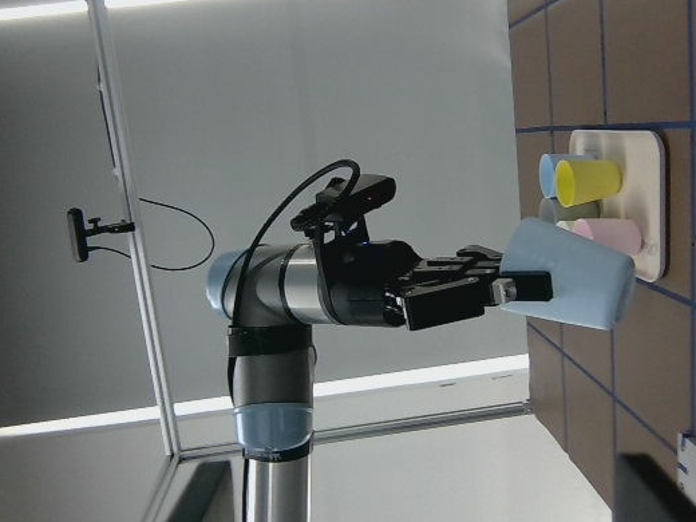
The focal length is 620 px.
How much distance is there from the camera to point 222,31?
2.47 meters

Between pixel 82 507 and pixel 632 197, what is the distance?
2631mm

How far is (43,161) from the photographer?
2.53 m

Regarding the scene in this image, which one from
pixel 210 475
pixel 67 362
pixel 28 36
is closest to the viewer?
pixel 210 475

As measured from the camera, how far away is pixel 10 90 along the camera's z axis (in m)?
2.48

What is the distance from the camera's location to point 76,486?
2697mm

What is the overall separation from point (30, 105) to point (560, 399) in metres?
2.25

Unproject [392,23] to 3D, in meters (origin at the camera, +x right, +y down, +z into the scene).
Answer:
(0.180, -0.953, 2.469)

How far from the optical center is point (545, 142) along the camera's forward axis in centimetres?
127.6

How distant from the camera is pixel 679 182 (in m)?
0.81

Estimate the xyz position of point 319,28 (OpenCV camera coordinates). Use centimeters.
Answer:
(-11.5, -92.8, 247.2)

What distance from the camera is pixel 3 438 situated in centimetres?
266.1

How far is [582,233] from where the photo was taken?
95.2 centimetres

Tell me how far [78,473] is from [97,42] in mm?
1992

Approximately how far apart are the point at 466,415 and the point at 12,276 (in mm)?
1980

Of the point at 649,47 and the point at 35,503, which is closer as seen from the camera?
the point at 649,47

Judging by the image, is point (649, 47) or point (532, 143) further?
point (532, 143)

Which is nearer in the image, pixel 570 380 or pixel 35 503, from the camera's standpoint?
pixel 570 380

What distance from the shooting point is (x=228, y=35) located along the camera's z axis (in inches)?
97.44

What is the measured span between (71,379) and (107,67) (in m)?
1.74

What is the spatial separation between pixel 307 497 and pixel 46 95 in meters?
2.34

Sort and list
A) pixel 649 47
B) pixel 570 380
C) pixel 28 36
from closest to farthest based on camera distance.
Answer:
pixel 649 47 → pixel 570 380 → pixel 28 36

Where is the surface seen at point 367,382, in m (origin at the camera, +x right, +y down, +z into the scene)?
(0.073, 0.451, 2.327)
